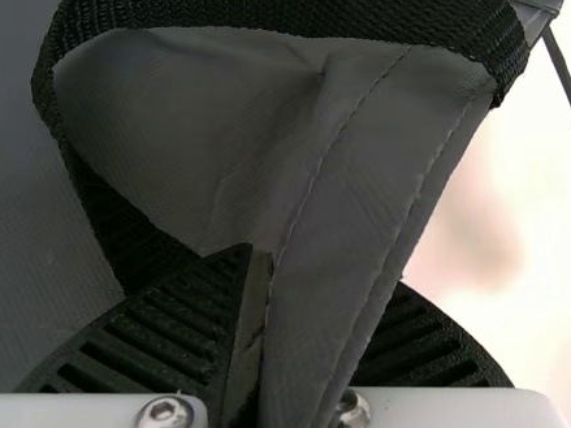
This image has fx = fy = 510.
Okay, point x=440, y=256 versus point x=501, y=111: which one's closer to the camera?
Point x=440, y=256.
Point x=506, y=146 — depth?
42 cm.
How far off is point x=563, y=392 from whoever took this picture?
38 cm.
how far is point x=471, y=176 from point x=563, y=392 in real life
19 cm.
Find the distance between point x=501, y=111 and point x=440, y=256.
15 cm.
Can you tell if point x=559, y=142 is more than 100 cm away from the camera?
No.
Say the depth of point x=471, y=176.
40 cm.
